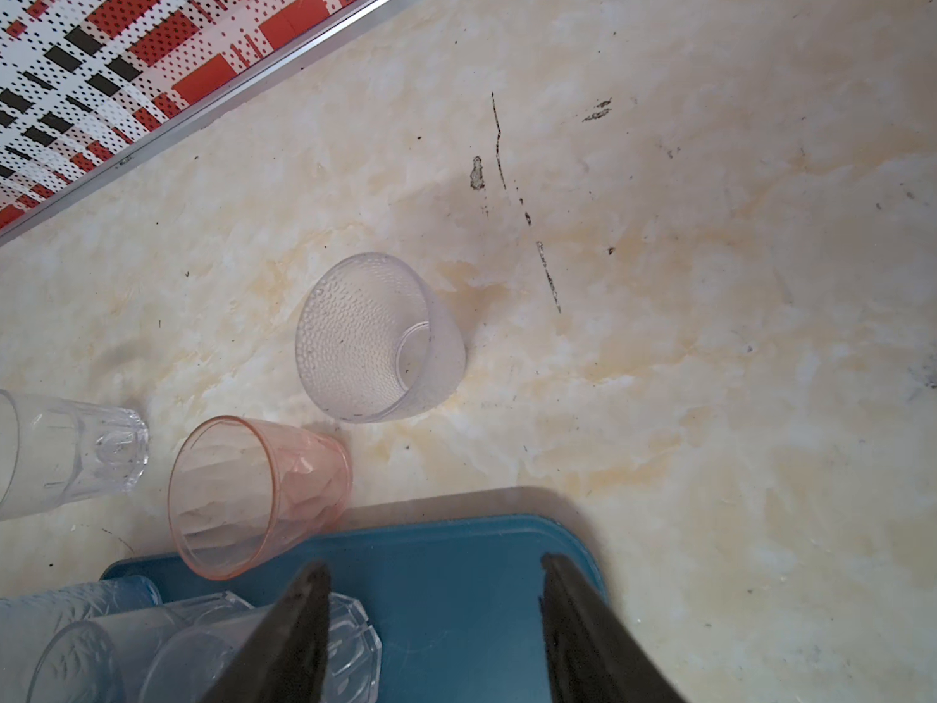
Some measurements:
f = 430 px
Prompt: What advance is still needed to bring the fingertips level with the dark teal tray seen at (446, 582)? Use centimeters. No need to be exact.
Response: 10 centimeters

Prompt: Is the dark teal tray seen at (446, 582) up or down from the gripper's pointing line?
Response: down

